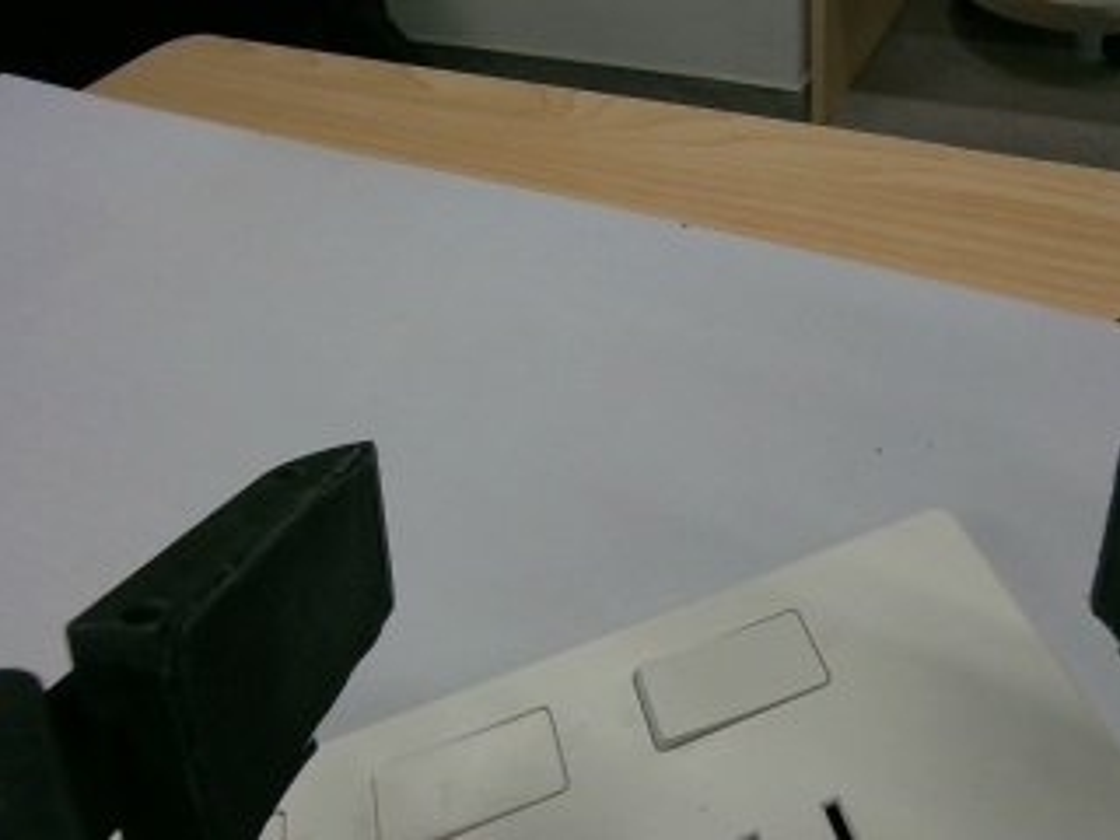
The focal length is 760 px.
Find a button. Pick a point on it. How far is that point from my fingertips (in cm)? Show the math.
Where the fingertips would meet: pixel (730, 478), depth ≈ 11.2 cm
Button: pixel (729, 677), depth ≈ 12.1 cm
Ahead = object depth - fingertip depth = 12.1 - 11.2 = 0.9 cm
Right of the fingertips ≈ 0.1 cm
Down from the fingertips ≈ 3.3 cm
Distance = sqrt(ahead^2 + right^2 + down^2) = sqrt(0.9^2 + 0.1^2 + 3.3^2) = 3.4 cm
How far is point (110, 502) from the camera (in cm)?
19.7
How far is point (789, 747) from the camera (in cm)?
11.4
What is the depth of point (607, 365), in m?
0.205
